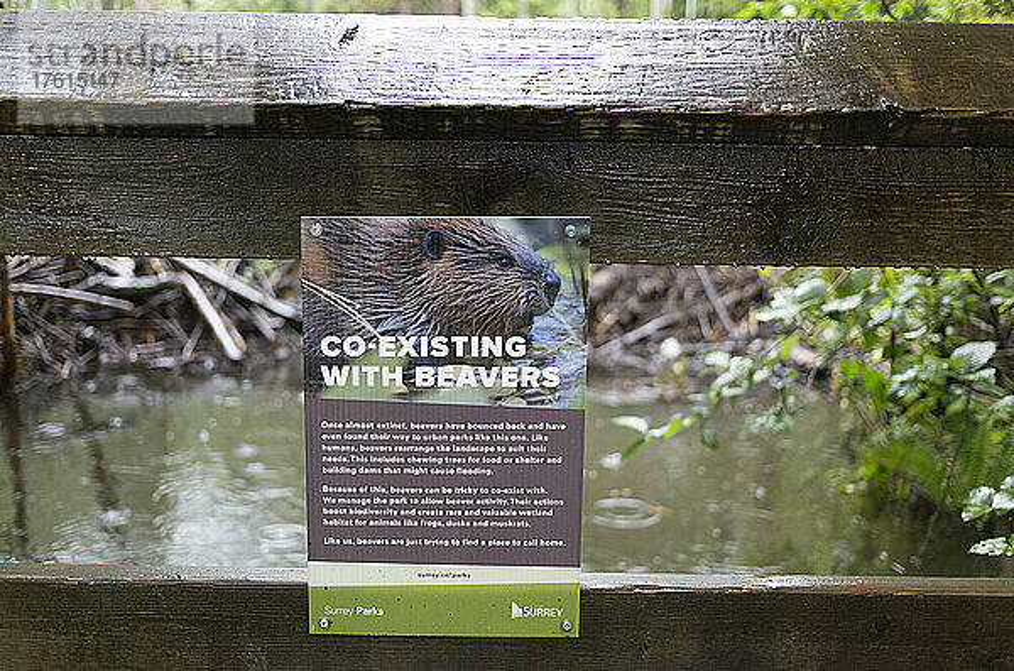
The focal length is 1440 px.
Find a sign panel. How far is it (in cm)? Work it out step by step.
Location: (445, 423)
Edges: (445, 220), (445, 632)
Size in the image = 632 - 220 = 412 px
True size: about 43.5 cm
Depth = focal length * true size / size in the image = 1440 * 43.5 / 412 = 152.0 cm
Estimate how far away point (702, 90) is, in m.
1.437
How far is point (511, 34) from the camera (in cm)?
147.8
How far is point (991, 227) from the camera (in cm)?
149.3
